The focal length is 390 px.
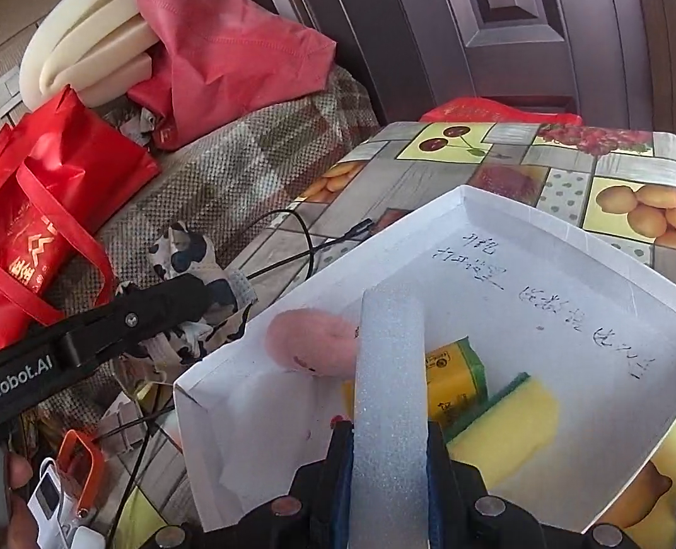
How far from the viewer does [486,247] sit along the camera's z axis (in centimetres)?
31.6

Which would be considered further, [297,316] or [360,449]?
[297,316]

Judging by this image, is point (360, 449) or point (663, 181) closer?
point (360, 449)

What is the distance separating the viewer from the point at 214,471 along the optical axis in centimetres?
23.9

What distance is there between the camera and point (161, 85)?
0.580 metres

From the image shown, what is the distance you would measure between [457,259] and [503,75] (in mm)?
594

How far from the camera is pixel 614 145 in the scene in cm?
36.4

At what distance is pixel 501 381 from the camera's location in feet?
0.720

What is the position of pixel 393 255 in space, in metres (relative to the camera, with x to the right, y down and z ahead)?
(0.047, -0.016, 0.331)

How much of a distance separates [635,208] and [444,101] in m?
0.633

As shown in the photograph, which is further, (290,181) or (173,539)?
(290,181)

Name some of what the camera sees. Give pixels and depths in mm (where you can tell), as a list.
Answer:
- yellow sponge (509,428): 157 mm
- pink plush toy (309,339): 239 mm
- white foam block (388,397): 109 mm
- yellow-green packet (454,375): 178 mm
- power bank (70,510)
- cloth (181,249): 157 mm

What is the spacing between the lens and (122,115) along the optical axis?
23.33 inches

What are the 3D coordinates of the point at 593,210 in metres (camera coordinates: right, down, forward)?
(0.235, -0.069, 0.306)

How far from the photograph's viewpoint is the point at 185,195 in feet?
1.715

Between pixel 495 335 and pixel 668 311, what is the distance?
0.122 meters

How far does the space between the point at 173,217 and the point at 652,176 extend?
1.965ft

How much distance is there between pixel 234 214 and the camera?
58.4 centimetres
